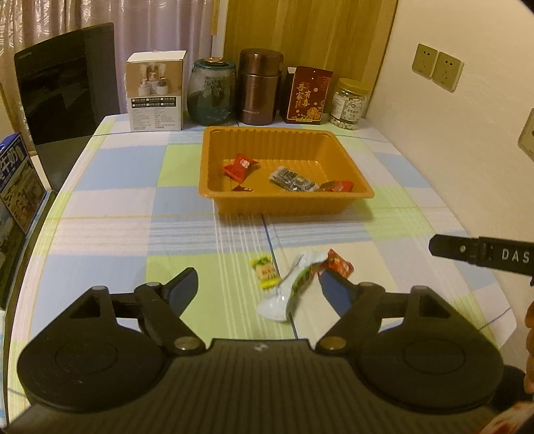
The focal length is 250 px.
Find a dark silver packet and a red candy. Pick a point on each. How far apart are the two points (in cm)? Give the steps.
Dark silver packet: pixel (293, 179), depth ≈ 43.9 cm
Red candy: pixel (239, 166), depth ≈ 45.5 cm
Gap in the image plane ≈ 10.0 cm
Depth gap = 45.5 − 43.9 = 1.6 cm
Total distance = √(gap in the image plane² + depth gap²) = √(10.0² + 1.6²) = 10.1 cm
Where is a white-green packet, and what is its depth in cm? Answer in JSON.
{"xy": [290, 295], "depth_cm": 27.4}
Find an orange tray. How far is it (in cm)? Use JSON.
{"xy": [284, 204], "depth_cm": 37.8}
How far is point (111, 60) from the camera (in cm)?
69.1
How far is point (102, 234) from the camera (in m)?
0.324
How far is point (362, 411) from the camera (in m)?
0.035
